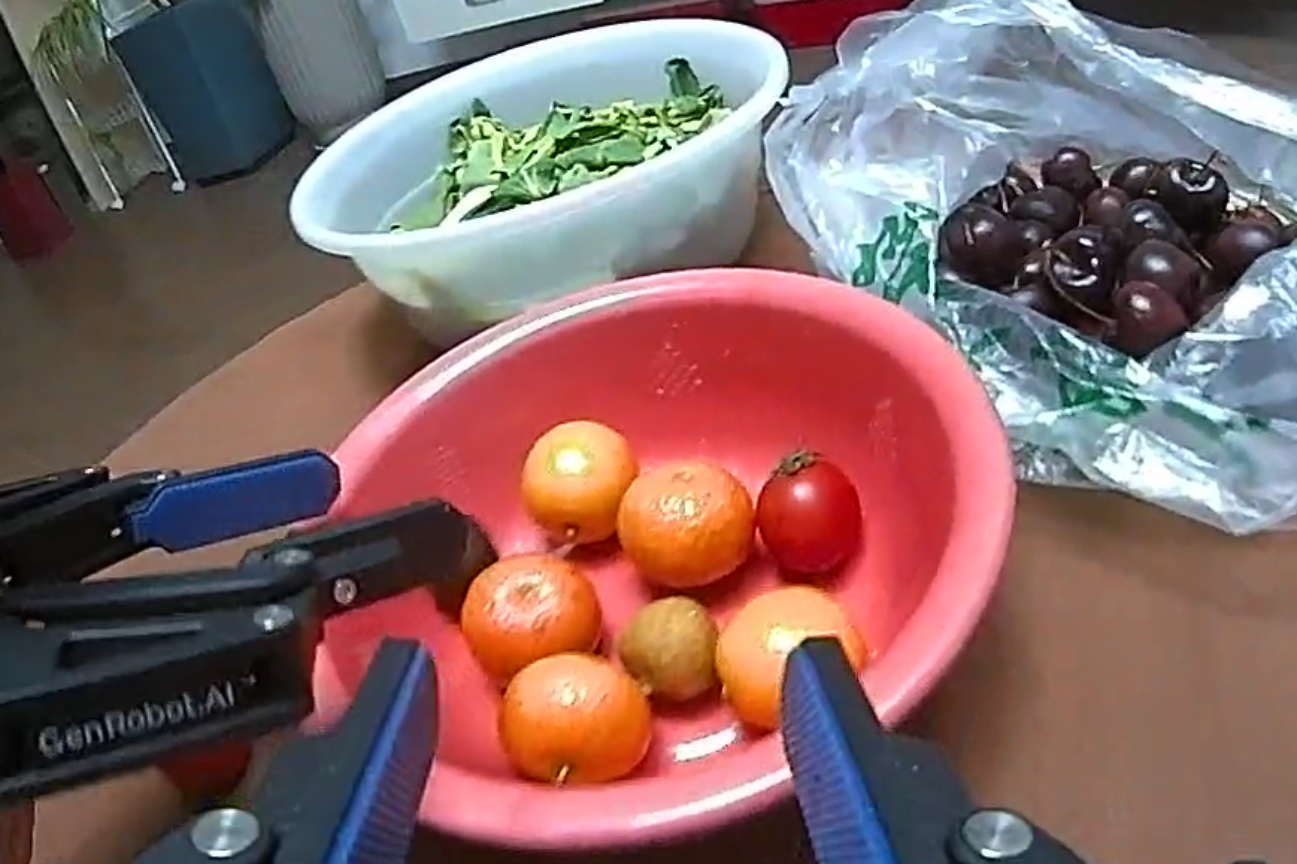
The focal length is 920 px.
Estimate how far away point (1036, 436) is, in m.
0.235
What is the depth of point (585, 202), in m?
0.310
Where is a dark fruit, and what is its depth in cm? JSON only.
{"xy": [1145, 312], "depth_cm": 24.9}
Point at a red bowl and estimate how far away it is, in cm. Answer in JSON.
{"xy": [732, 366], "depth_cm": 29.9}
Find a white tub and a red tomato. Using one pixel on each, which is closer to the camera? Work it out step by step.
White tub: at (681, 211), depth ≈ 34.7 cm
Red tomato: at (806, 514), depth ≈ 25.3 cm
Depths: 25.3 < 34.7
Closer to the camera: red tomato
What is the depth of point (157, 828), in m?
0.252
